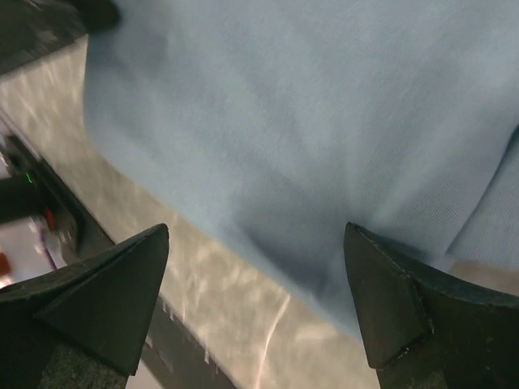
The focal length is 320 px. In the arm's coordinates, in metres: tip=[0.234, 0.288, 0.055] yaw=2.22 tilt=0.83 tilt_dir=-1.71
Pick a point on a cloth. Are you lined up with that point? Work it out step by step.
Cloth: pixel (284, 121)
Where the gripper would land if lowered straight down: (295, 210)
Offset right in the picture ≈ -0.008 m
Offset up in the picture ≈ 0.047 m
Picture right, in the arm's axes = (cos(yaw), sin(yaw)) = (cos(2.22), sin(2.22)) = (-0.605, 0.797)
Picture up, in the arm's axes = (-sin(yaw), cos(yaw)) = (-0.797, -0.605)
Move = offset right * picture right + offset up * picture up = -0.008 * (-0.605, 0.797) + 0.047 * (-0.797, -0.605) = (-0.033, -0.035) m
Target = tip + move = (0.234, 0.288) + (-0.033, -0.035) = (0.201, 0.253) m
Distance to move = sqrt((-0.033)^2 + (-0.035)^2) = 0.048 m
Lined up (within 0.02 m)? 0.048 >= 0.02, so no
